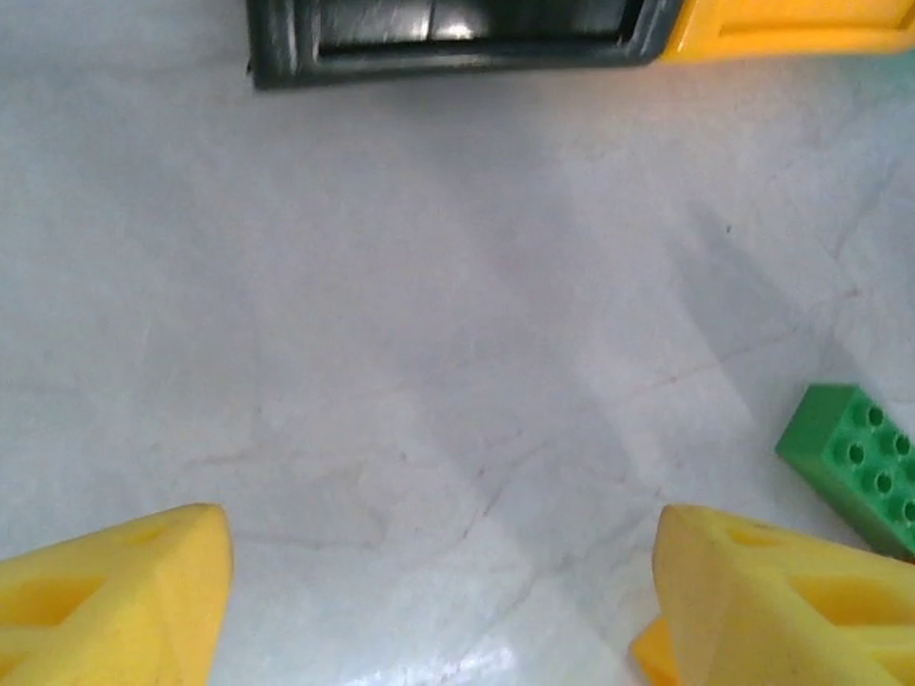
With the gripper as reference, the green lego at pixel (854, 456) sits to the right.
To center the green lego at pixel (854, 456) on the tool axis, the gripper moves 142 millimeters to the right and 69 millimeters down.
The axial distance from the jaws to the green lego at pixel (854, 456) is 101 millimeters.
